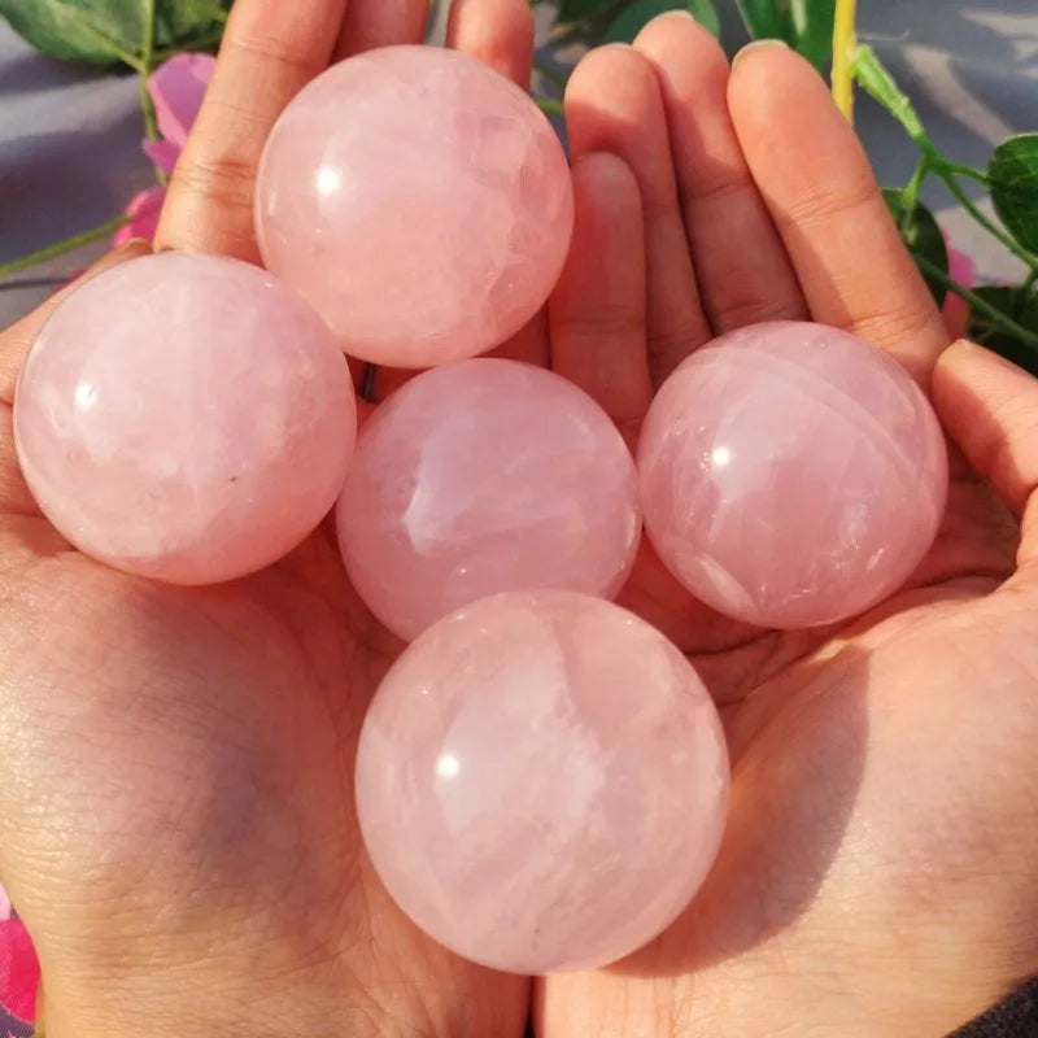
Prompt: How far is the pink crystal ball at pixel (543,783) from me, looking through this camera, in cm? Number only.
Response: 25.8

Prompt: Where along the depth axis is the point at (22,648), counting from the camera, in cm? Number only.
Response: 27.2

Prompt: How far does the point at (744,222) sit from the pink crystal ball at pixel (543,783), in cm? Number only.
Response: 11.5

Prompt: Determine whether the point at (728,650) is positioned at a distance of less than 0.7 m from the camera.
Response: Yes

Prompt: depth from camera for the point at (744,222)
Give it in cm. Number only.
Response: 32.5

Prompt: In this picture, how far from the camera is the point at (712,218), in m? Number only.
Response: 0.327

